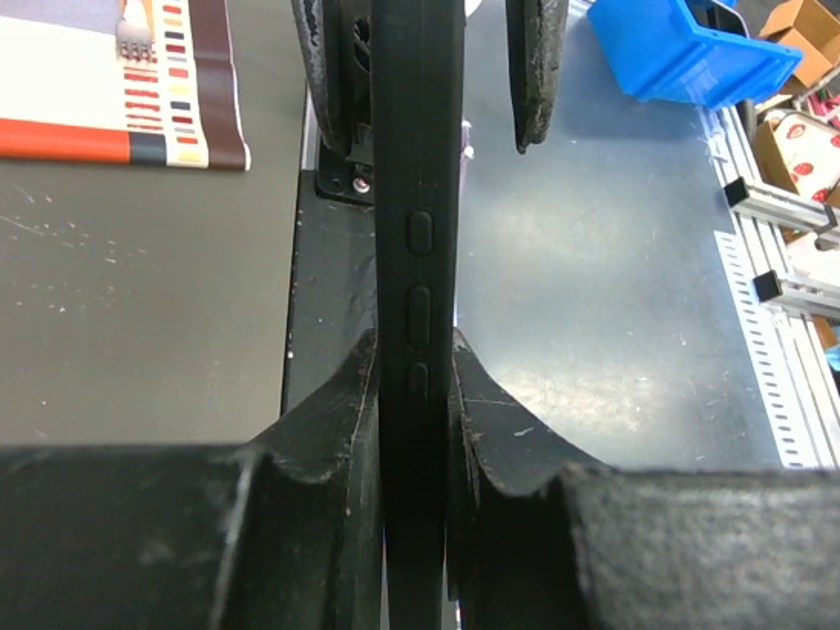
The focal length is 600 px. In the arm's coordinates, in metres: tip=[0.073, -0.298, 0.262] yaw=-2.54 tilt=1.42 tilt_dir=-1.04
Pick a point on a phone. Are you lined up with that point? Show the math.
Phone: at (416, 175)
Spot straight below the gripper: (247, 502)
Offset right in the picture ≈ -0.028 m, after correcting for the viewing angle (in raw pixels, the point is right of the landing spot)
Offset up in the picture ≈ -0.005 m, after correcting for the viewing angle (in raw pixels, the point is above the landing spot)
Picture right, in the arm's axes = (cos(yaw), sin(yaw)) = (cos(-2.54), sin(-2.54)) = (-0.824, -0.566)
Picture up, in the arm's axes = (-sin(yaw), cos(yaw)) = (0.566, -0.824)
Move = offset right × picture right + offset up × picture up = -0.028 × (-0.824, -0.566) + (-0.005) × (0.566, -0.824) = (0.020, 0.020) m
Target = tip + move = (0.073, -0.298) + (0.020, 0.020) = (0.093, -0.278) m
Length of the move = √(0.020² + 0.020²) = 0.028 m
Lined up (within 0.02 m)? 0.028 ≥ 0.02, so no
